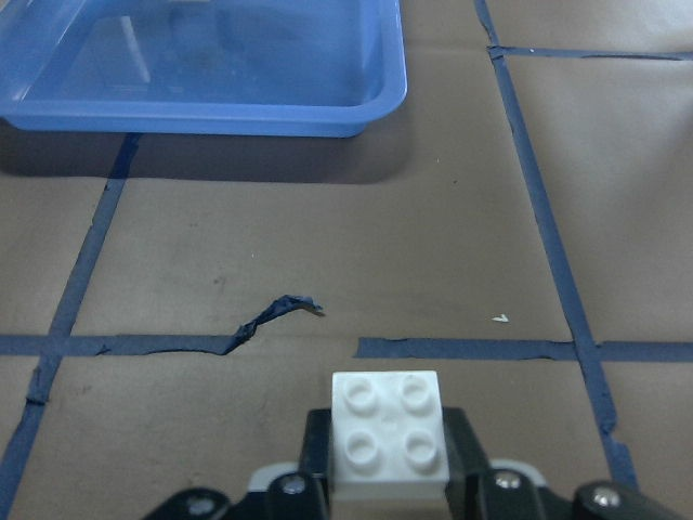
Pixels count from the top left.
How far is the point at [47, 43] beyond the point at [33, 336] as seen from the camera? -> I'd say 0.125m.
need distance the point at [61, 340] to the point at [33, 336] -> Estimated: 0.013m.
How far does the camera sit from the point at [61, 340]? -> Estimated at 0.226m.
